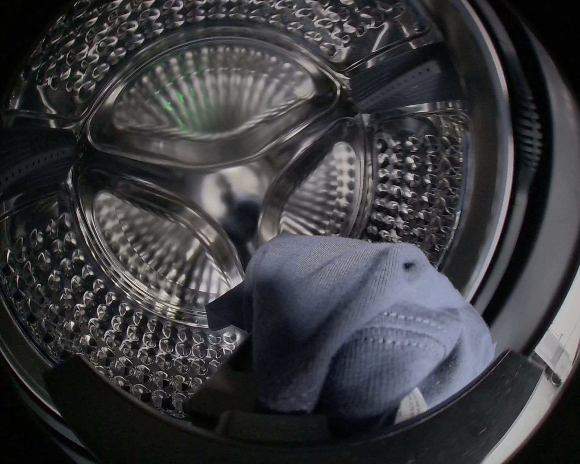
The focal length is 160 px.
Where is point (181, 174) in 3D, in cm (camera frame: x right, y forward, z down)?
(-13.2, 15.9, -6.9)

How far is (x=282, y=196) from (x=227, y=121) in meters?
0.12

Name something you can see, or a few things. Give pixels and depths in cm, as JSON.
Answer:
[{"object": "drum", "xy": [199, 181], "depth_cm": 16.9}]

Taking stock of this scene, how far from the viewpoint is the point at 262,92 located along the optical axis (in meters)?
0.16

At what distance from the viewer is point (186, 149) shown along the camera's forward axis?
0.495 feet

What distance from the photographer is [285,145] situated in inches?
7.31

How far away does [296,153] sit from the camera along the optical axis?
0.642 ft

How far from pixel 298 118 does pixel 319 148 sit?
5.3 centimetres

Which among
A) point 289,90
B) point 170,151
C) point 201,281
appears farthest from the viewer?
point 201,281

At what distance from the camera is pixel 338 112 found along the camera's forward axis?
20.4cm

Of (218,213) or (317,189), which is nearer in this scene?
(218,213)

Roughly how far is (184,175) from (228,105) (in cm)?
10.2

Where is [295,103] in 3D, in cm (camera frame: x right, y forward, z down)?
(0.7, 18.2, -18.2)

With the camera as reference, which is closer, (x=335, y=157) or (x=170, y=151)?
(x=170, y=151)

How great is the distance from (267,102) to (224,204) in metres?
0.14

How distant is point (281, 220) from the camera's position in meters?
0.22

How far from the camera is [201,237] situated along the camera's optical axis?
0.19 metres

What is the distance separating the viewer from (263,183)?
19.2 centimetres
